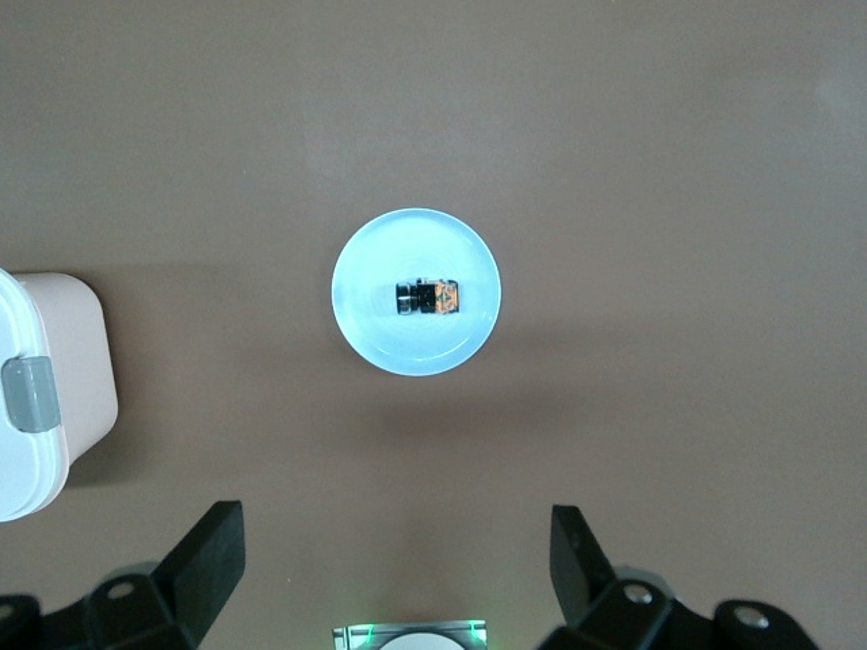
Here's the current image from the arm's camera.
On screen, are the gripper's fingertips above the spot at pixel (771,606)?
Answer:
Yes.
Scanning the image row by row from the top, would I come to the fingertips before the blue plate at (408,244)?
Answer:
No.
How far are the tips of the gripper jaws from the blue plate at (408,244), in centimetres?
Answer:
About 44.3 centimetres.
